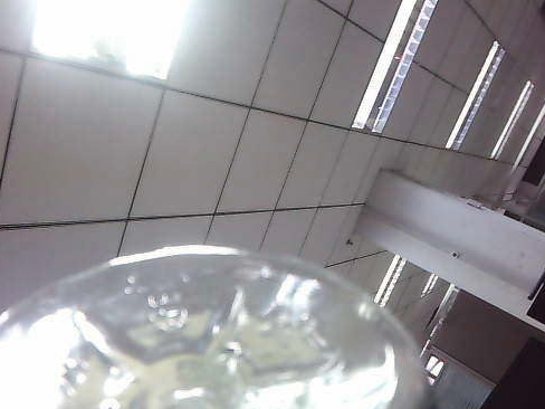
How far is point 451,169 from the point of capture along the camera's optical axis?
4892 mm

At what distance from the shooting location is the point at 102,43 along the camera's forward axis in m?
1.726

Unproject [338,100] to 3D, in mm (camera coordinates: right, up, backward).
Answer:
(388, 610, -3003)

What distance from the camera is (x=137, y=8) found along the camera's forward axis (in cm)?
177.7

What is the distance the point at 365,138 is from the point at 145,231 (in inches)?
70.31

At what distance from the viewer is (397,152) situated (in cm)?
391.1

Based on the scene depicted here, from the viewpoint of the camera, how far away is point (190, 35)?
6.529ft

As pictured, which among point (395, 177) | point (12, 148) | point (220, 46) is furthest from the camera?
point (395, 177)

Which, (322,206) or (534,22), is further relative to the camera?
(534,22)

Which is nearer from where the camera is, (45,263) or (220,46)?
(45,263)

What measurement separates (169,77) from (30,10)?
22.72 inches

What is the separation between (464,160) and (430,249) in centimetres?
178.2

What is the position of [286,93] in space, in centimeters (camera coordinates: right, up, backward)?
(7.1, 56.6, -261.0)

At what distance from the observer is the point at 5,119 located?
1.582 meters

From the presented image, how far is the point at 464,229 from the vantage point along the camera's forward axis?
3474mm

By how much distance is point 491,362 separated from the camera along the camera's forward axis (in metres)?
3.901

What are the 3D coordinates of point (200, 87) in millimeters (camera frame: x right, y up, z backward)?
(-301, 487, -2135)

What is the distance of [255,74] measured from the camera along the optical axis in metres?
2.353

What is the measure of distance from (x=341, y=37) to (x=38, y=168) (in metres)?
1.726

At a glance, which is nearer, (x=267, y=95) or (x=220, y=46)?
(x=220, y=46)

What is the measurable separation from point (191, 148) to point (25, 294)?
899 mm

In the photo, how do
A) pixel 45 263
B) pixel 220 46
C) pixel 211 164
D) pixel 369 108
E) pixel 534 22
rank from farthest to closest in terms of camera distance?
pixel 534 22 > pixel 369 108 > pixel 211 164 > pixel 220 46 > pixel 45 263

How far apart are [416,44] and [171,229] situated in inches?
82.18
